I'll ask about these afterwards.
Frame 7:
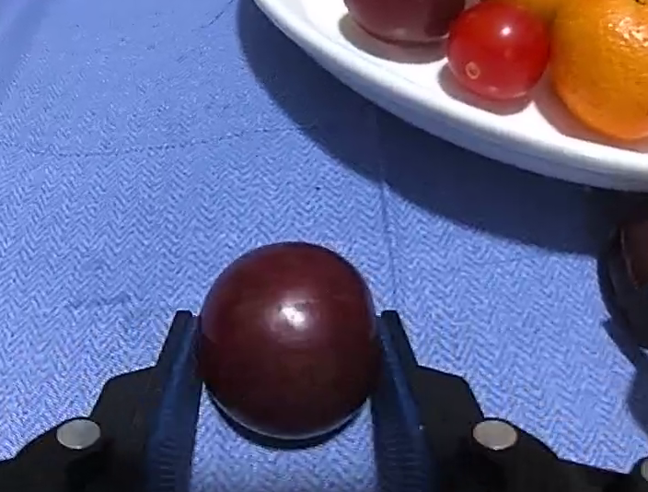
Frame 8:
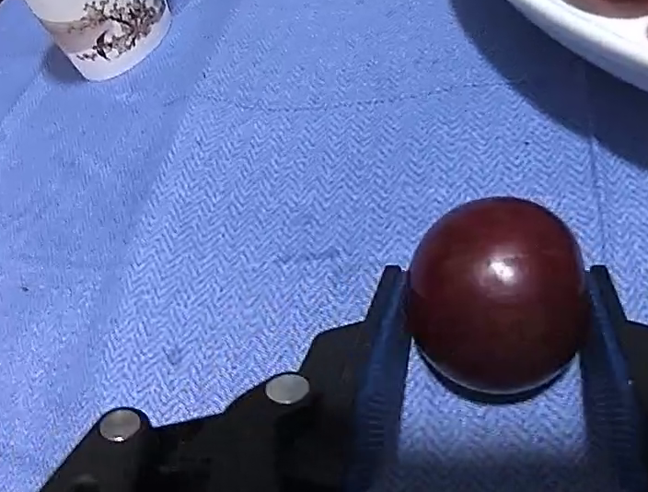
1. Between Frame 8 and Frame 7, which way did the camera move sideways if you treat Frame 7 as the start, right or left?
left
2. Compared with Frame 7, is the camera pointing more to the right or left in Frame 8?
left
